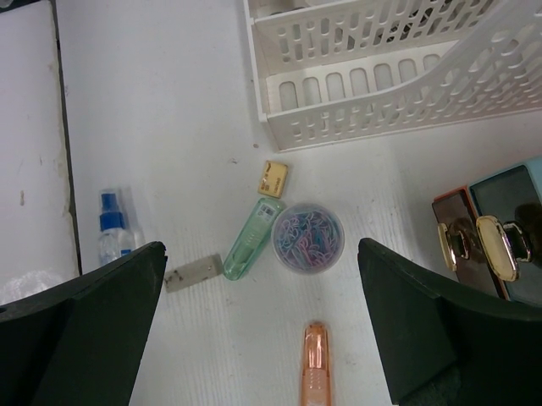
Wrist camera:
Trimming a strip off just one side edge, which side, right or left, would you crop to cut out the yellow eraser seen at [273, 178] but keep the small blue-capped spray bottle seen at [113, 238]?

right

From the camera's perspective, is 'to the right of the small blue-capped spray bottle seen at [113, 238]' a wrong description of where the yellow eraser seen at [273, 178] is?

no

